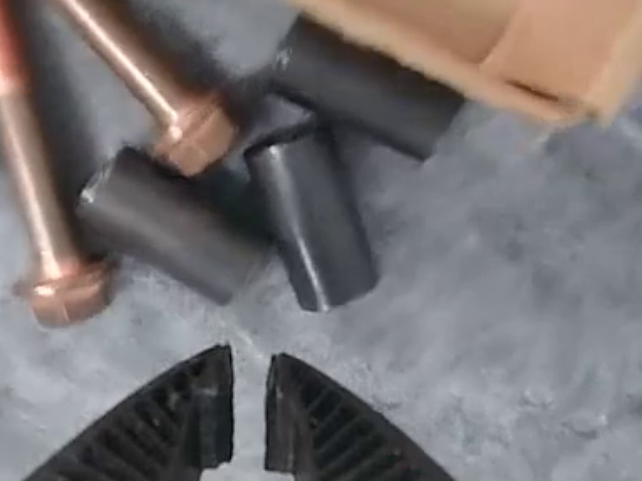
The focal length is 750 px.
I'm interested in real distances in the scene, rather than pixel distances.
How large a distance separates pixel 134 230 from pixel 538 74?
0.255ft

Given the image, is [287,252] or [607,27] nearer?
[607,27]

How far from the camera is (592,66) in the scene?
11.4 centimetres

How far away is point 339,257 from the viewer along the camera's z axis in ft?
0.48

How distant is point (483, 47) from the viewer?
0.15 metres

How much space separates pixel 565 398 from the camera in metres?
0.17

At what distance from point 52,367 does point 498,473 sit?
0.10m

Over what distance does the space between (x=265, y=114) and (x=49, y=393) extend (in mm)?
77

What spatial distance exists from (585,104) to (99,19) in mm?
86

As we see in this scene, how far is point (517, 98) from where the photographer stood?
0.384ft

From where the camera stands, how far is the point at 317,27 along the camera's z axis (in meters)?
0.14

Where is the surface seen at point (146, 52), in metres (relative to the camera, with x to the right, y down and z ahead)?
(-0.032, -0.035, 0.140)

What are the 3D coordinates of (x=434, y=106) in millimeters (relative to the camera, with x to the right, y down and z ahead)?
(21, -25, 140)

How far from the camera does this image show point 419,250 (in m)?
0.16

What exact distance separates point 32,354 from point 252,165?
6.6 cm

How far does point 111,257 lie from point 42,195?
0.02 metres

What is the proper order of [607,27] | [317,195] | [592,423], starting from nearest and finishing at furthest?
[607,27] → [317,195] → [592,423]

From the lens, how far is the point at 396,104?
13.9cm

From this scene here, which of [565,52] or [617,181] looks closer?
[565,52]

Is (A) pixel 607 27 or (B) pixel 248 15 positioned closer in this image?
(A) pixel 607 27

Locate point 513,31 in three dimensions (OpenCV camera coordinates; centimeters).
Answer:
(3.7, -4.1, 14.9)

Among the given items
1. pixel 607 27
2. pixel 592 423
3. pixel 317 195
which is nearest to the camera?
pixel 607 27

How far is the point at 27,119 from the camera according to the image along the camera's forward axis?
5.59 inches
